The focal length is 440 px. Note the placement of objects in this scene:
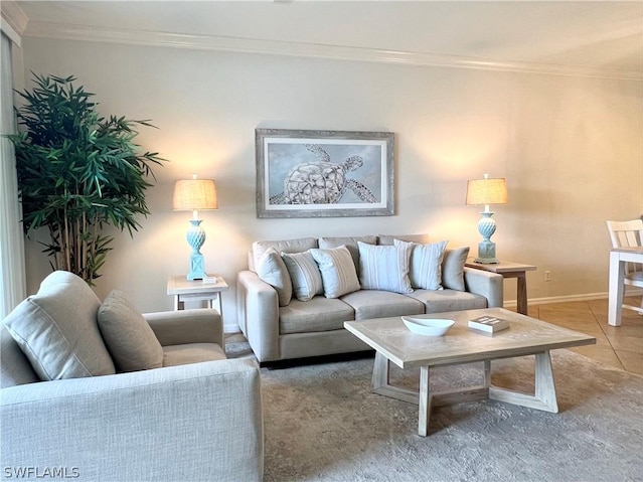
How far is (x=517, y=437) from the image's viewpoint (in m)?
2.16

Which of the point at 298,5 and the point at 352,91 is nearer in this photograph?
the point at 298,5

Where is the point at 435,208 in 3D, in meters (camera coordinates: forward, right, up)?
(4.57, 1.18, 0.33)

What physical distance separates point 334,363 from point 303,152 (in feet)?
6.42

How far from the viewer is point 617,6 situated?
330 centimetres

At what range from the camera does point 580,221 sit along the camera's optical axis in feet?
16.7

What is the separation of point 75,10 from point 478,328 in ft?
11.5

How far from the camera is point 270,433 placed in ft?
7.31

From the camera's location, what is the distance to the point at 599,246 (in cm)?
520

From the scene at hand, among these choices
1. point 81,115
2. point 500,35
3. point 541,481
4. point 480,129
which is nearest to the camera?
point 541,481

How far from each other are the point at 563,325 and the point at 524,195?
149 centimetres

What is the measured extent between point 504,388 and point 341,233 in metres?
2.09

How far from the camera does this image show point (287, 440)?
85.1 inches

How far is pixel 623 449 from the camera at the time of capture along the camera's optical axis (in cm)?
204

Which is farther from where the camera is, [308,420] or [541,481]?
[308,420]

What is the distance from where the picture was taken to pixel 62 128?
3.13 metres

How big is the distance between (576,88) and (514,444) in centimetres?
438

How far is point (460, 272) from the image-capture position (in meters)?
3.73

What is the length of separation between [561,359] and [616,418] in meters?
0.91

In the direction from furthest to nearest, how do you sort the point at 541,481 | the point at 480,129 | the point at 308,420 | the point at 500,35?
1. the point at 480,129
2. the point at 500,35
3. the point at 308,420
4. the point at 541,481

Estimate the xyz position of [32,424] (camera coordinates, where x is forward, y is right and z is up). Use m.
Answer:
(1.44, -0.94, -0.60)

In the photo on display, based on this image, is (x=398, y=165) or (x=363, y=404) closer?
(x=363, y=404)

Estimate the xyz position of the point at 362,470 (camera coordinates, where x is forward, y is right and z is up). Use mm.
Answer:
(1910, 180, -999)
